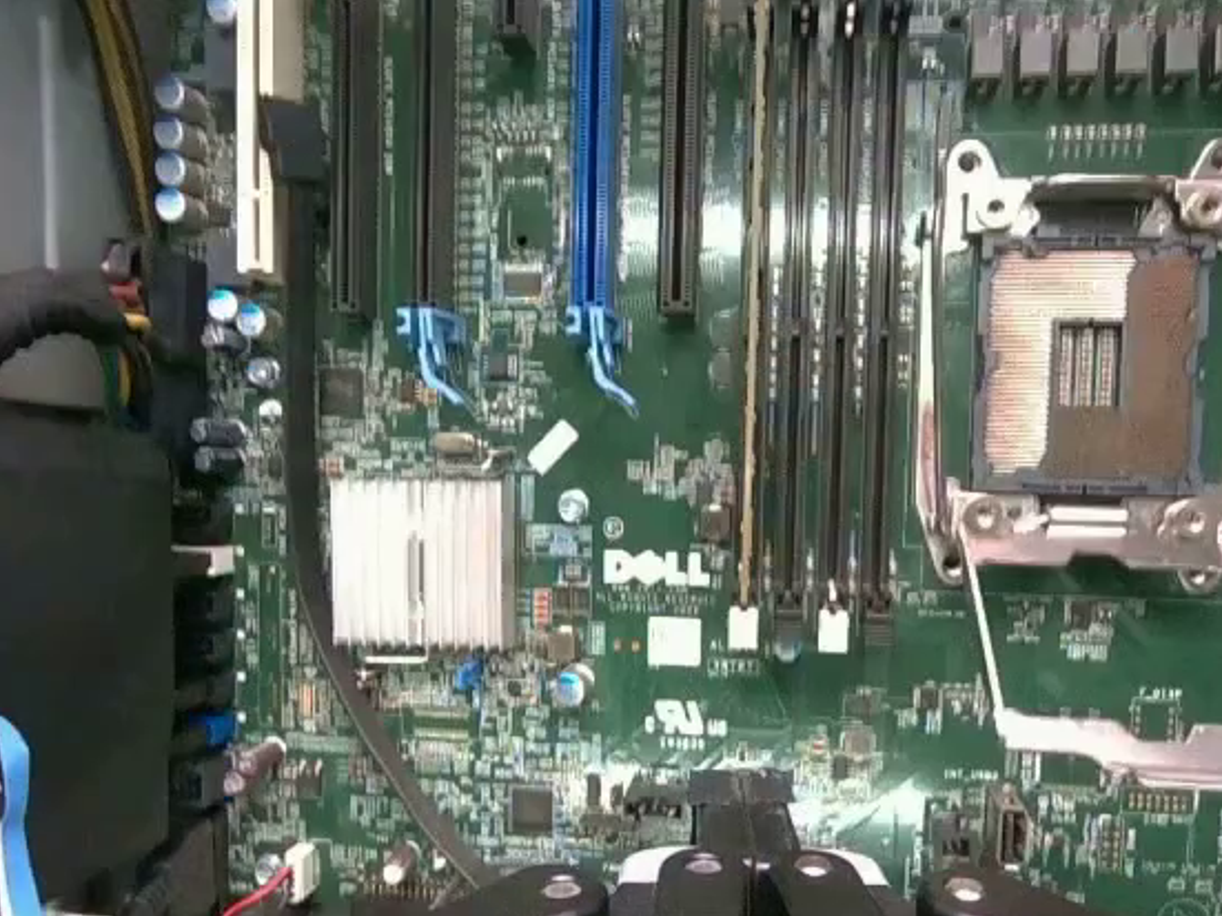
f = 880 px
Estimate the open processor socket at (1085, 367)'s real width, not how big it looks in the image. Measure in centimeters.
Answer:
4.6
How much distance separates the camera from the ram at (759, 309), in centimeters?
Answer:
20.8
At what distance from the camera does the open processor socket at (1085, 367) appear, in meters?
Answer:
0.202
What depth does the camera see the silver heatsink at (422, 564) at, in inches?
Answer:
8.5
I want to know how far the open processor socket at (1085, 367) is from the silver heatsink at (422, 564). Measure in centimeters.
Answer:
16.5
